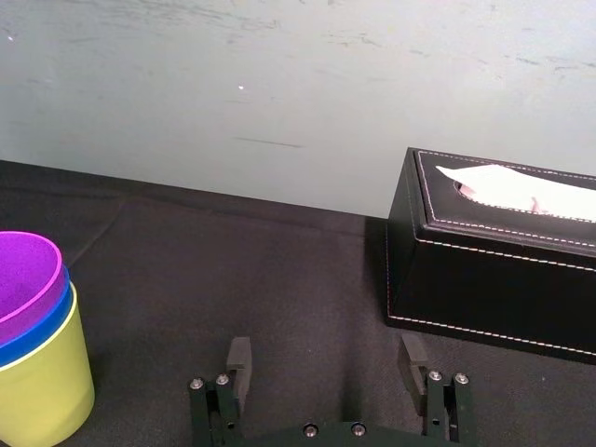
which is nearer, pixel (x=20, y=38) or pixel (x=101, y=245)
Tell me briefly. Pixel (x=101, y=245), I think.
From where this photo was taken, how far away is pixel (x=150, y=176)? Tell me briefly. 73.1 centimetres, roughly.
Let me know the depth of pixel (x=123, y=299). Tell me briefly. Somewhere near 27.9 centimetres.
How far into the scene is pixel (x=13, y=283), counting from the camera? Tell me briefly. About 18.2 centimetres from the camera.
Can you tell how far pixel (x=170, y=375) is from the camera? Tell me briefly. It's about 23.3 centimetres away.
What's the distance between pixel (x=407, y=201) and pixel (x=170, y=375)? Tell me briefly. About 20.4 centimetres apart.
